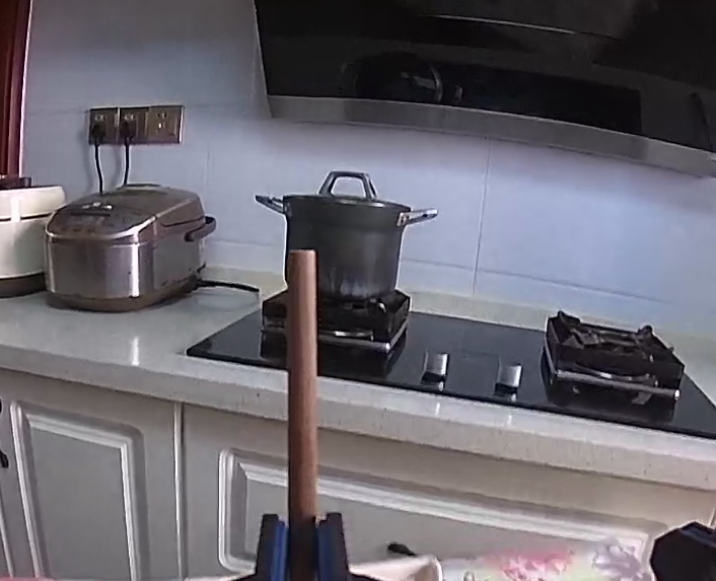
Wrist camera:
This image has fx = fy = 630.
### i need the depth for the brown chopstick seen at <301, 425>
12.0cm.

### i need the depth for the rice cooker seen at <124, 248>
104.6cm.

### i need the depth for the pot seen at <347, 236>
95.9cm.

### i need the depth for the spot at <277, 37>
111.0cm.

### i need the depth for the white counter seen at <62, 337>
91.1cm.

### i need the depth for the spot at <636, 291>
122.6cm.

